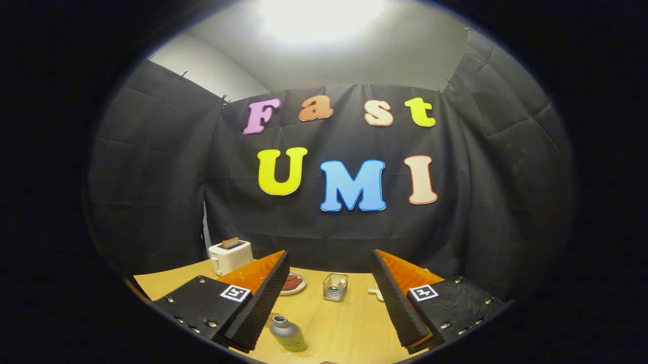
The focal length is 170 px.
The surface at <350, 114> is more remote from the camera than the surface at <344, 298> by 46 centimeters.
The surface at <271, 104> is more remote from the camera than the surface at <460, 156> by 33 centimeters.
The distance between the lens and the surface at <340, 85> is 97 centimeters.
